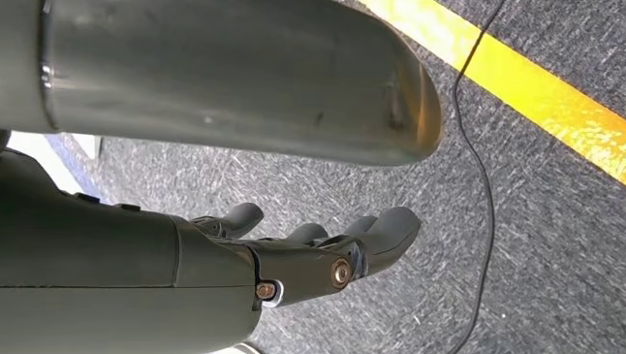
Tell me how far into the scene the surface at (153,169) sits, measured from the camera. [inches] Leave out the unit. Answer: 63.8
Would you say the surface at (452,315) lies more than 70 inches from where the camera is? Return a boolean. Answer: false
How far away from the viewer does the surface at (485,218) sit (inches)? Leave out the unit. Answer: 31.3
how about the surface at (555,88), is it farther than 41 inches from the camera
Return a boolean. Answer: false
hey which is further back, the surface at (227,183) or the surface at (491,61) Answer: surface at (227,183)
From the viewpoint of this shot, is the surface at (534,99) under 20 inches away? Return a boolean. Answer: false
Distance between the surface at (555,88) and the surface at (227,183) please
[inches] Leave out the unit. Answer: 36.9
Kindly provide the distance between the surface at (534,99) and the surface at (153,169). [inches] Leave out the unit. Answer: 53.6
